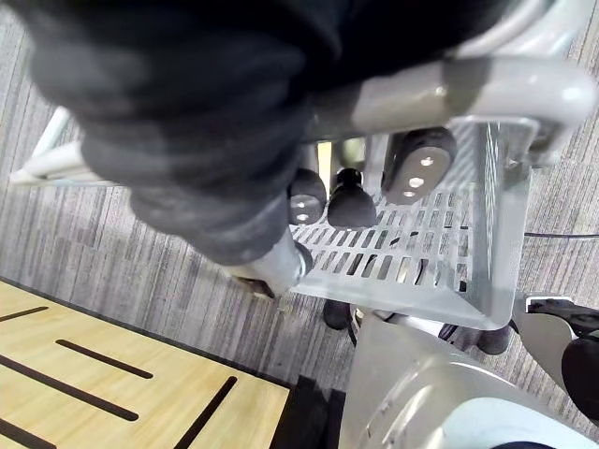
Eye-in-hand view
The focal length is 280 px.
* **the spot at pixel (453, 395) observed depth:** 0.149 m.
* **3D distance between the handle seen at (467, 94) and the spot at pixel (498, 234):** 0.149 m.
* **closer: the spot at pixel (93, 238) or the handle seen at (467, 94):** The handle seen at (467, 94).
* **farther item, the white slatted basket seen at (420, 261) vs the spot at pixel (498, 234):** The white slatted basket seen at (420, 261).
